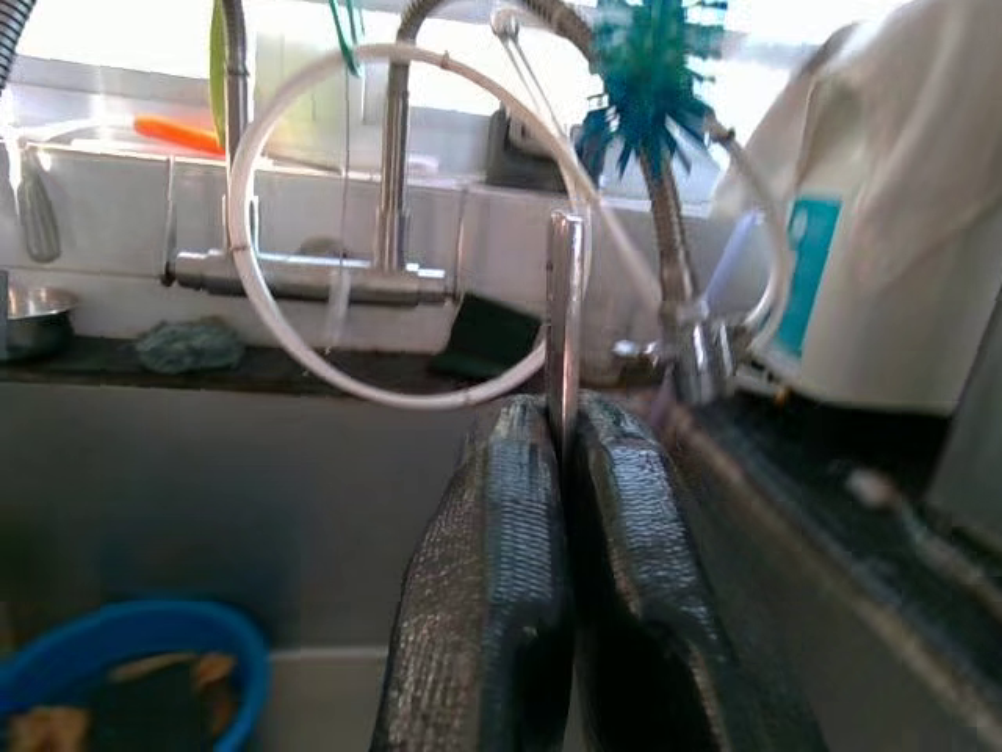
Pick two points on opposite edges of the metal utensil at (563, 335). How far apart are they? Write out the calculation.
Real size ≈ 3.5 cm
Endpoints: (560, 469), (567, 213)
Size in the image = sqrt((567 - 560)^2 + (469 - 213)^2) = 256 px
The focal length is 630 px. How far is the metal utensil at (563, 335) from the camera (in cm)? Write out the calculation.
Depth = focal length * real size / size in the image = 630 * 3.5 / 256 = 8.6 cm
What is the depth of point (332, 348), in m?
0.45
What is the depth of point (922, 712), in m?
0.23
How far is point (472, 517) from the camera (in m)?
0.07
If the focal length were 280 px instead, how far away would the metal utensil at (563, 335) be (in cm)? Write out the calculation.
Depth = focal length * real size / size in the image = 280 * 3.5 / 256 = 3.8 cm
